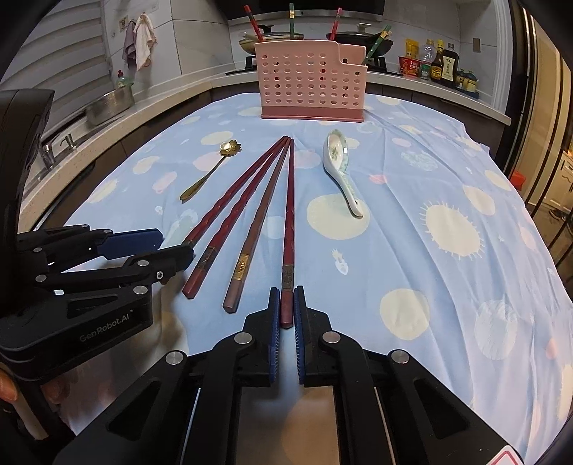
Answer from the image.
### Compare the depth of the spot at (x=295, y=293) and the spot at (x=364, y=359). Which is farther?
The spot at (x=295, y=293).

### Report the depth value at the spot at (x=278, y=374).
0.098m.

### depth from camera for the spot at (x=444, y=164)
0.231m.

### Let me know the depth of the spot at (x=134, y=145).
0.453m.

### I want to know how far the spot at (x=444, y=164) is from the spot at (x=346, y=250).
0.218m.

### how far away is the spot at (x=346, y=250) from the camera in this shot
0.150m.

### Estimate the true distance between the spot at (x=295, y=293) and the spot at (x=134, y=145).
0.607m.

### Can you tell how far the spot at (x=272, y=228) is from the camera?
0.168m.

